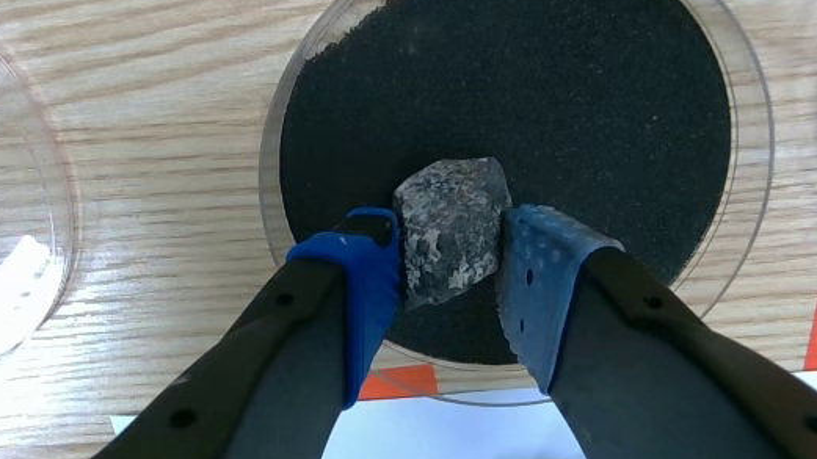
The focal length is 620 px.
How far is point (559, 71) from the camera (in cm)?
10.9
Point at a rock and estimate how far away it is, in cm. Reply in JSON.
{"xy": [449, 204], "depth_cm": 13.0}
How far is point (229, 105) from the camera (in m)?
0.11
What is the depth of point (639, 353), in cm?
9.7
